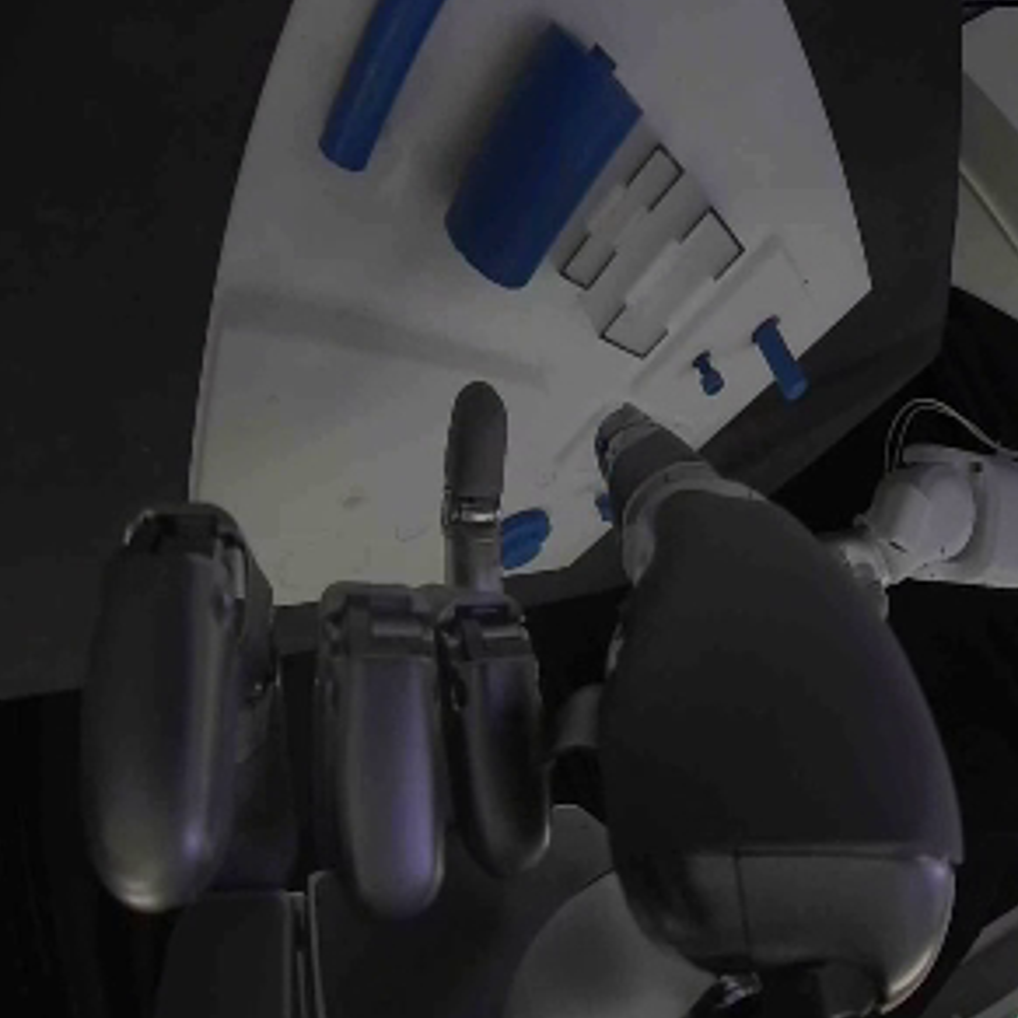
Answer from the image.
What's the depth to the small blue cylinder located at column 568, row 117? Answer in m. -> About 0.103m
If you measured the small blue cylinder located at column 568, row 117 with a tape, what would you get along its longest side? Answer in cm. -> About 6.0cm
